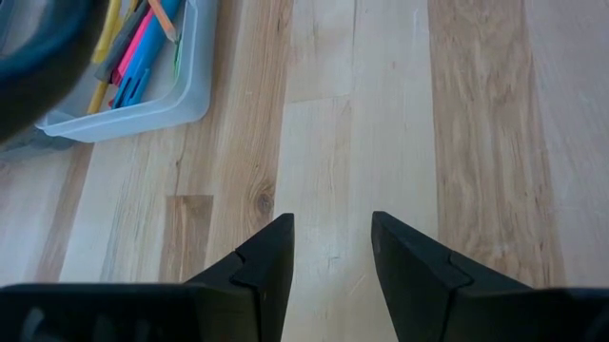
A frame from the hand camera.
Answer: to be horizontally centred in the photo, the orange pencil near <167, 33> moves right.
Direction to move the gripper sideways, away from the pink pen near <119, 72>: right.
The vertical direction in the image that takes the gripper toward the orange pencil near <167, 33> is up.
